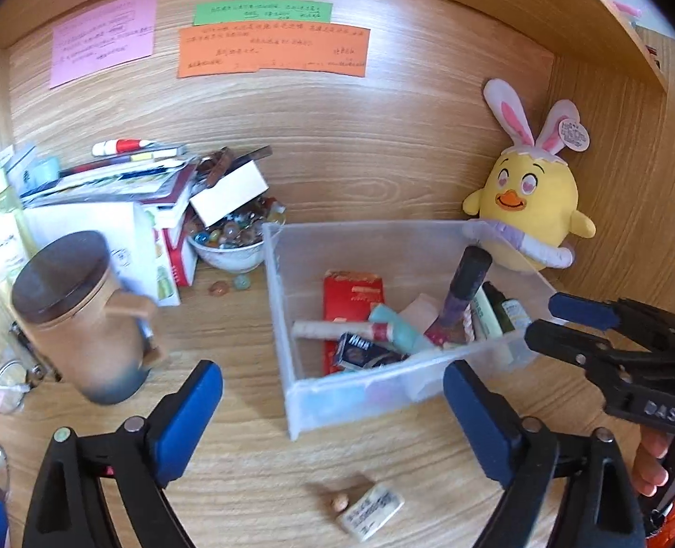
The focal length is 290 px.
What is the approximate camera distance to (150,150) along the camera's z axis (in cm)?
23.1

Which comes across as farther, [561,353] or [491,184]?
[491,184]

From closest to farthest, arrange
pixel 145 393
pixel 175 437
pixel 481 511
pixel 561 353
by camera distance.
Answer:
pixel 175 437, pixel 561 353, pixel 481 511, pixel 145 393

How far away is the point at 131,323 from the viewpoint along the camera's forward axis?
0.17 metres

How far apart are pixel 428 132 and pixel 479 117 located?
92 mm

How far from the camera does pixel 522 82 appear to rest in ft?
1.02

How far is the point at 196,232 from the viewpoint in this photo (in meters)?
0.27

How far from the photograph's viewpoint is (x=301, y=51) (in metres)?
0.25

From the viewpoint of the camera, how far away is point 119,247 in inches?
6.92

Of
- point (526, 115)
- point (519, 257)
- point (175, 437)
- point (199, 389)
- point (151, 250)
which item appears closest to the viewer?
point (175, 437)

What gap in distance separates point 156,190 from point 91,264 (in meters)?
0.08

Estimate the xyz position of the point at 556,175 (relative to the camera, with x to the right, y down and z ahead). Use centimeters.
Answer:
(28.3, -12.9, 28.2)

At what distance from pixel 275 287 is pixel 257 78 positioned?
239 millimetres

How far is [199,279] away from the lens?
0.990 ft

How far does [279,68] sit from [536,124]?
401 mm

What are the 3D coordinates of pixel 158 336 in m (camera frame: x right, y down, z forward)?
(-0.117, 0.040, 0.161)

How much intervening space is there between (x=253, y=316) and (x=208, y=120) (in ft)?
0.73

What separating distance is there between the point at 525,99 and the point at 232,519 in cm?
60.1

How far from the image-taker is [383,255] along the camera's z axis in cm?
30.6

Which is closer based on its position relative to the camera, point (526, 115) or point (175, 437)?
point (175, 437)

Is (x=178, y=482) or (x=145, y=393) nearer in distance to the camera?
(x=178, y=482)

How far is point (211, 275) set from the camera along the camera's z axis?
1.017ft

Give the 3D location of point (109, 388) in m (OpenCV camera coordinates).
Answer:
(-0.174, 0.086, 0.158)
